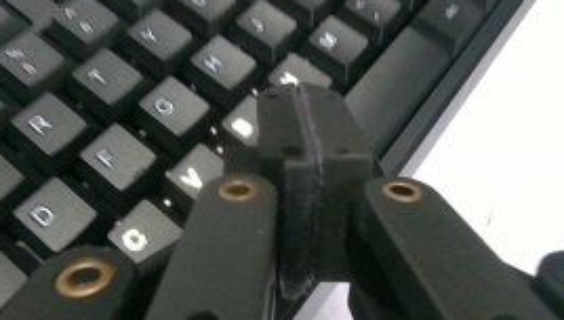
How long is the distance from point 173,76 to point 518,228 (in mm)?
106

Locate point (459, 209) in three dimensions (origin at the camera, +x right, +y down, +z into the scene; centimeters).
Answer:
(5.1, 1.4, 13.2)

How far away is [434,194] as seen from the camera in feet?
0.259

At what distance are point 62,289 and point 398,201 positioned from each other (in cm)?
5.3

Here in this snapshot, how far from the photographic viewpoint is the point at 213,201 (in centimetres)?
7.5

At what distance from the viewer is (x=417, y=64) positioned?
0.132 metres

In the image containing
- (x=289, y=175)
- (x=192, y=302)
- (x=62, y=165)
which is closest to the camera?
(x=192, y=302)

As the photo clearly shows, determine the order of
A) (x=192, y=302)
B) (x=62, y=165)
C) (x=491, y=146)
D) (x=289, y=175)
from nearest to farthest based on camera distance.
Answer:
(x=192, y=302), (x=289, y=175), (x=62, y=165), (x=491, y=146)

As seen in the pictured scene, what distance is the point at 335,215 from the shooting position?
8.7 centimetres

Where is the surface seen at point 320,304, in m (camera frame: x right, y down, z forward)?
(0.010, 0.036, 0.115)

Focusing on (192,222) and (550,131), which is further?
(550,131)

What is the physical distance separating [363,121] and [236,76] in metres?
0.035

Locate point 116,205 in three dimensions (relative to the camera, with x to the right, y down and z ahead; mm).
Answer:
(-38, 10, 103)

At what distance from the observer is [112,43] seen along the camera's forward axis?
12.5cm

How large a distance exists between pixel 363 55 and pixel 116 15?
0.237 ft

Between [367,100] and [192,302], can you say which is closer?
[192,302]

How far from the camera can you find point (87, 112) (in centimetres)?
11.5

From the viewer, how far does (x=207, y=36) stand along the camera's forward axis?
130 millimetres

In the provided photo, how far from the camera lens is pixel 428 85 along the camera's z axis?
13.1cm

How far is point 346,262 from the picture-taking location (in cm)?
8.9

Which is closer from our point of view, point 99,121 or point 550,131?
point 99,121

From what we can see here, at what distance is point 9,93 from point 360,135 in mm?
90

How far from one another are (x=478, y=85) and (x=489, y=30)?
0.059 ft
